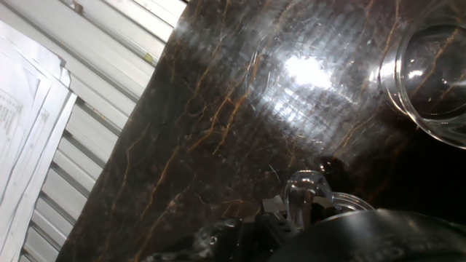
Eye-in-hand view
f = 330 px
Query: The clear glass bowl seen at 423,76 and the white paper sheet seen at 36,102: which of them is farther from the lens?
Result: It would be the white paper sheet.
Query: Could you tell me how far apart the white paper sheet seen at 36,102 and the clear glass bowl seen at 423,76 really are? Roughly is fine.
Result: Around 41cm, point to point.
